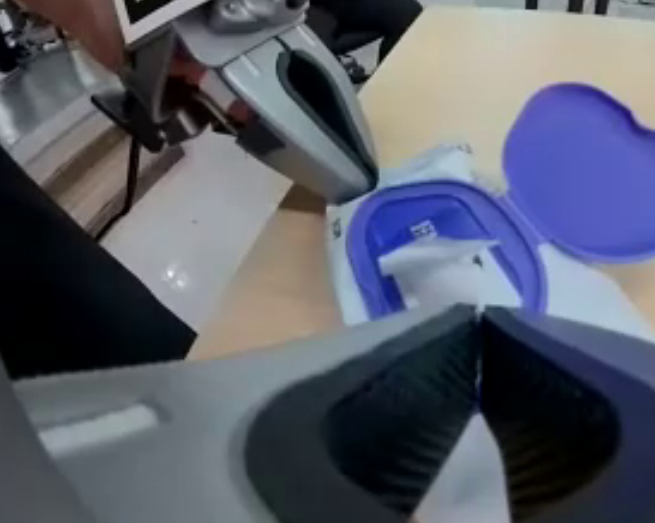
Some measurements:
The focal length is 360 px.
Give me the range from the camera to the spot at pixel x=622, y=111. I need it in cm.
Approximately 13.5 cm.
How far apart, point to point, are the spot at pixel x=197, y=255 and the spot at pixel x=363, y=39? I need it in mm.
Approximately 1116 mm.
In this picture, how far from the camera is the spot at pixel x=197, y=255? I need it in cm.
Approximately 142.2 cm.
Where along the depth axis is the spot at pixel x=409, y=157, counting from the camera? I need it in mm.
Approximately 267 mm.
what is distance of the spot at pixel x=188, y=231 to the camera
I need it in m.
Approximately 1.510 m.
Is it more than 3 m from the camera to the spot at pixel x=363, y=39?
Nope.
